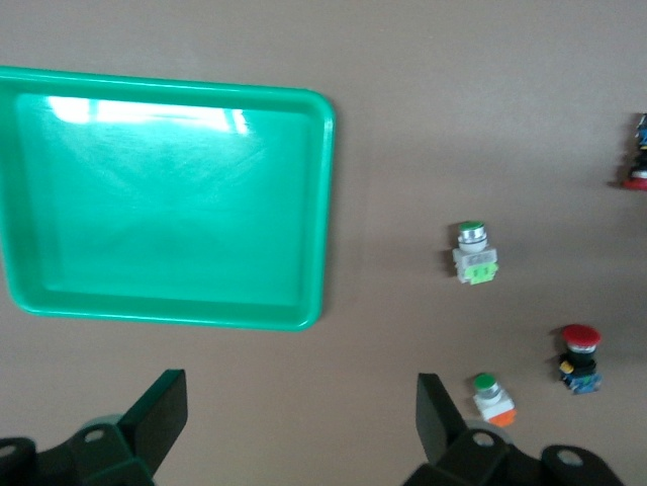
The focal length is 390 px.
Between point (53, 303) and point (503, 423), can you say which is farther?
point (503, 423)

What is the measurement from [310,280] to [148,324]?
204 millimetres

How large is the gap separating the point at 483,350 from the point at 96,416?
494 millimetres

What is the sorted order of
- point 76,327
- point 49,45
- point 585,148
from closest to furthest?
point 49,45
point 585,148
point 76,327

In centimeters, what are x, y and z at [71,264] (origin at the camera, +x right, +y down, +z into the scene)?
(-28.6, 1.9, 43.5)

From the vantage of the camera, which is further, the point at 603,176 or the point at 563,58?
the point at 603,176

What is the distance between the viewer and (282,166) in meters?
0.41

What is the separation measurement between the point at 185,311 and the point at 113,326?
0.318ft

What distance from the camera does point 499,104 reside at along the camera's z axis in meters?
0.40

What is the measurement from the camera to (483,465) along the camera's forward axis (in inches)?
3.70

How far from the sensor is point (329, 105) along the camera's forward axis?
370mm

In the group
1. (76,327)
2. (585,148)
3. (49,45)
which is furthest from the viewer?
(76,327)

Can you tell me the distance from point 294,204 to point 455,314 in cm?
23.0

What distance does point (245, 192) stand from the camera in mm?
415

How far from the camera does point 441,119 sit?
15.74 inches

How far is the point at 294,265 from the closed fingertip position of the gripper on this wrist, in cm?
28.0

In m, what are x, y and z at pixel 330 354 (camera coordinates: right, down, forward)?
(0.004, 0.130, 0.476)

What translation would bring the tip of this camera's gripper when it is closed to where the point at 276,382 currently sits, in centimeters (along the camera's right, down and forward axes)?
(-5.2, 10.5, 32.1)

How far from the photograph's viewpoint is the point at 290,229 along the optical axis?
0.43 meters

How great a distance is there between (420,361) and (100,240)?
396 mm

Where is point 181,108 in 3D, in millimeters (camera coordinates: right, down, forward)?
(-145, -138, 388)

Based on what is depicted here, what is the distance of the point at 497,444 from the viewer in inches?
4.01

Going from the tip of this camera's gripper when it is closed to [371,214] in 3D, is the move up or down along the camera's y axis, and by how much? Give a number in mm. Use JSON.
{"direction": "up", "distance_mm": 98}

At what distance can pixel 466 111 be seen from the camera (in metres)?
0.40

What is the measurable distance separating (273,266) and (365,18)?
0.877 feet

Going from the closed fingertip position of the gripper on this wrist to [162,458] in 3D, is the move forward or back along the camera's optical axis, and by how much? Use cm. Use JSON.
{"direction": "back", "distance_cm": 3.4}

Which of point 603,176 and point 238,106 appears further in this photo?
point 603,176
